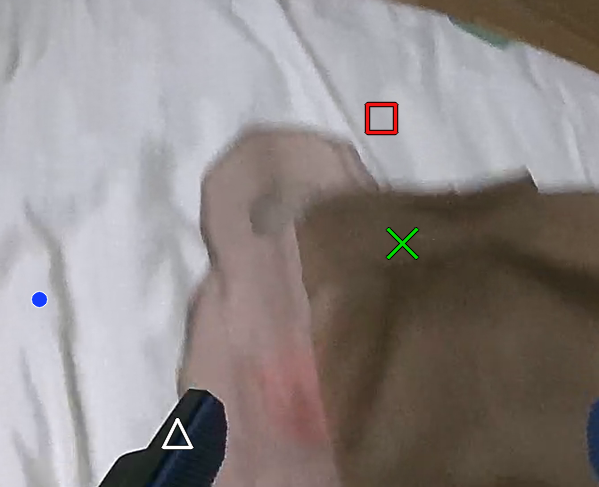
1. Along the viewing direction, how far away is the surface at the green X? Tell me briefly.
Roughly 0.209 meters.
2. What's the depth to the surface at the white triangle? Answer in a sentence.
It's 0.092 meters away.
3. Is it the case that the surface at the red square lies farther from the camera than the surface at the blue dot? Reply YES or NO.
YES
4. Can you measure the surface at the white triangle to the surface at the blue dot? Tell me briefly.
Looks like 0.127 meters.
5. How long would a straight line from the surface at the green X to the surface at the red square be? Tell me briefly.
0.068 meters
